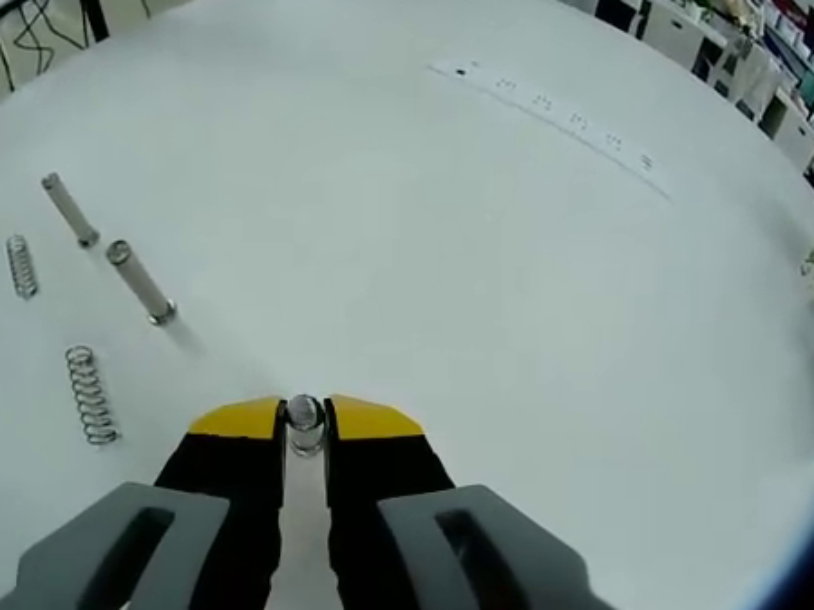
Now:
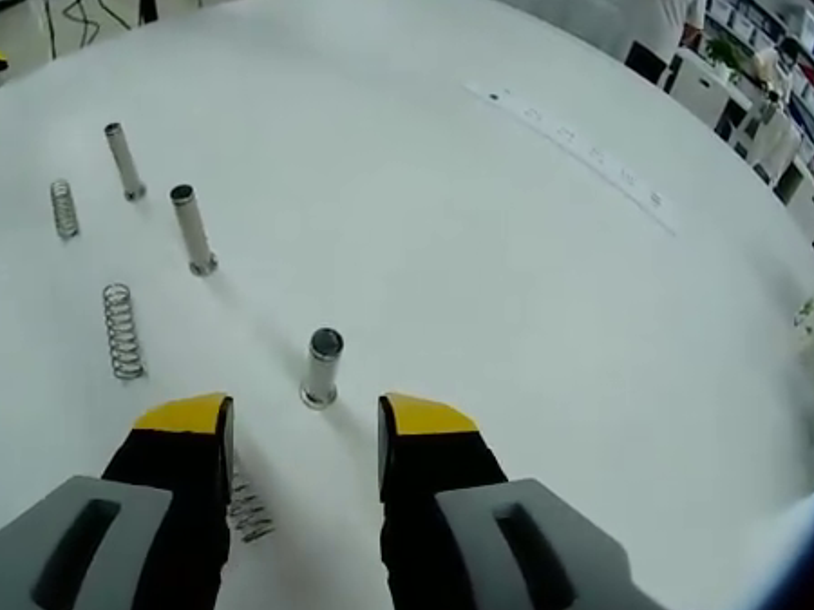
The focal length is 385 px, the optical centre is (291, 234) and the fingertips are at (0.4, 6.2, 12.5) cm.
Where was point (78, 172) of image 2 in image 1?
[34, 221]
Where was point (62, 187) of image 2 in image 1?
[18, 242]
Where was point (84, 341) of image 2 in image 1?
[57, 401]
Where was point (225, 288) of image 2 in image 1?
[187, 335]
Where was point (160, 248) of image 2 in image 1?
[117, 300]
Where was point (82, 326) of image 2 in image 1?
[54, 386]
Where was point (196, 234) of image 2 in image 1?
[147, 287]
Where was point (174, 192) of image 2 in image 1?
[111, 251]
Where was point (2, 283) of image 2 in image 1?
out of view
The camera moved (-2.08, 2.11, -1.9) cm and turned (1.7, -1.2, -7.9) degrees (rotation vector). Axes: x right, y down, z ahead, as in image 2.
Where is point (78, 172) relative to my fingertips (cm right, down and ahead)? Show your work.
In image 1: (34, 221)
Lens distortion: too large to triangulate
Depth by eye ≈ 27.9 cm
Right of the camera ≈ -17.5 cm
Down from the camera ≈ -5.1 cm
Offset = (right, down, depth) − fingertips = (-17.5, -5.1, 27.9) − (0.4, 6.2, 12.5) = (-17.9, -11.3, 15.4) cm
Is that point where the fingertips would close? no
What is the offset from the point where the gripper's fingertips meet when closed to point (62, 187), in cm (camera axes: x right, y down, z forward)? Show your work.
In image 1: (18, 242)
Lens distortion: too large to triangulate
Depth by eye ≈ 25.4 cm
Right of the camera ≈ -17.4 cm
Down from the camera ≈ -3.6 cm
Offset = (right, down, depth) − fingertips = (-17.4, -3.6, 25.4) − (0.4, 6.2, 12.5) = (-17.8, -9.8, 12.9) cm
Is that point where the fingertips would close? no
